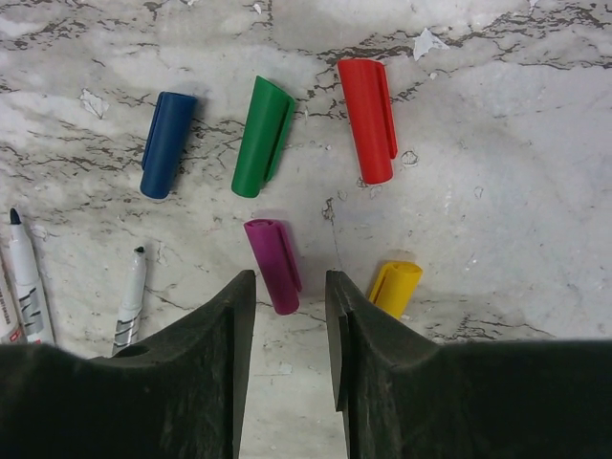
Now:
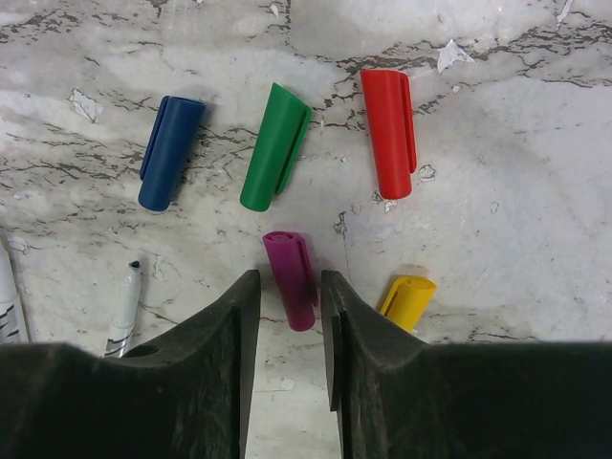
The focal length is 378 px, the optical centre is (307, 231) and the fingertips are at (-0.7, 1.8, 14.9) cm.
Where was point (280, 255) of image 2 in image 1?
[261, 241]
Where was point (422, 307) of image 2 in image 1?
[410, 292]
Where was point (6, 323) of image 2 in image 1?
[29, 304]
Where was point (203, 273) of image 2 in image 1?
[202, 258]
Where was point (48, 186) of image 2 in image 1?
[63, 178]
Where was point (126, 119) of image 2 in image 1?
[129, 114]
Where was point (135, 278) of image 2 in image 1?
[140, 263]
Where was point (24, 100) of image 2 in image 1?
[41, 100]
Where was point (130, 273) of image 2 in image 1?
[136, 258]
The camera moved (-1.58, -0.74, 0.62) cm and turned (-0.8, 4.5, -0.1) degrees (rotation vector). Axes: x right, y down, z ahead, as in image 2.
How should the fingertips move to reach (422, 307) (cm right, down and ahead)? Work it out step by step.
Same point in image 1: (410, 292)
Lens distortion: small
Corrected for the turn = (410, 292) rotated by (0.8, -4.5, 0.1) degrees = (378, 286)
Shift in x = 378 - 422 = -44 px
Pixels from centre = 378 - 307 = 71 px
Depth = (focal length * move right - pixels from centre * move ahead) / shift = (378 * (-1.58) - 71 * 0.62) / (-44) = (-597.24 - 44.02) / (-44) = -641.26 / (-44) = 14.6 cm
Right of the camera = (x - centre x) * depth / focal length = (422 - 307) * 14.6 / 378 = 4.4 cm
Down from the camera = (y - centre y) * depth / focal length = (307 - 231) * 14.6 / 378 = 2.9 cm
From the fingertips = (right, down, depth) - fingertips = (4.4, 2.9, 14.6) - (-0.7, 1.8, 14.9) = (5.1, 1.1, -0.3) cm
Between the fingers? no
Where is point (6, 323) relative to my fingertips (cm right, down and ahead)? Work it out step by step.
Same point in image 1: (29, 304)
Lens distortion: small
Corrected for the turn = (29, 304) rotated by (0.8, -4.5, 0.1) degrees = (-19, 303)
Shift in x = -19 - 6 = -25 px
Pixels from centre = -19 - 307 = -326 px
Depth = (focal length * move right - pixels from centre * move ahead) / shift = (378 * (-1.58) - (-326) * 0.62) / (-25) = (-597.24 - (-202.12)) / (-25) = -395.12 / (-25) = 15.8 cm
Right of the camera: about -12.8 cm
Down from the camera: about 3.9 cm
From the fingertips = (right, down, depth) - fingertips = (-12.8, 3.9, 15.8) - (-0.7, 1.8, 14.9) = (-12.1, 2.1, 0.9) cm
Between the fingers? no
